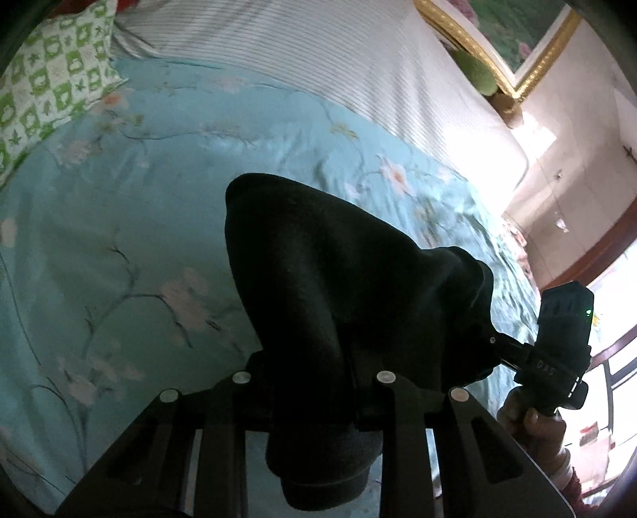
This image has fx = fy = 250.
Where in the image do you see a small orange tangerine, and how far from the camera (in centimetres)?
small orange tangerine not visible
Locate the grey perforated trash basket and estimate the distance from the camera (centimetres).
no grey perforated trash basket in this image
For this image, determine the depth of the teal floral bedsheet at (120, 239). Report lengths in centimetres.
17 centimetres
